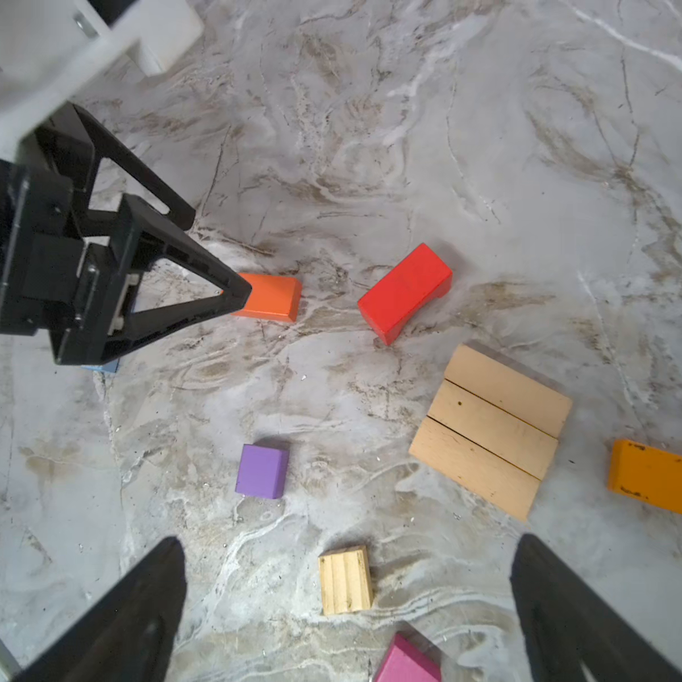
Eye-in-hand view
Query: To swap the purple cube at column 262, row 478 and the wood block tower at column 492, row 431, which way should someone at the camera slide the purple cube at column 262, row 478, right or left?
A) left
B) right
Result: B)
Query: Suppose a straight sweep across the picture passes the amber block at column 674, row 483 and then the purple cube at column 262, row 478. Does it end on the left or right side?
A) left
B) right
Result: A)
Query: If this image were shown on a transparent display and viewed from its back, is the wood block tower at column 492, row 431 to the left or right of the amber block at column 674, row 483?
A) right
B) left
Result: A)
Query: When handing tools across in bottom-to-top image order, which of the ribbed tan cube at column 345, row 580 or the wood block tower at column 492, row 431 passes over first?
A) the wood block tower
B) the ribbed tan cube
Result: B)
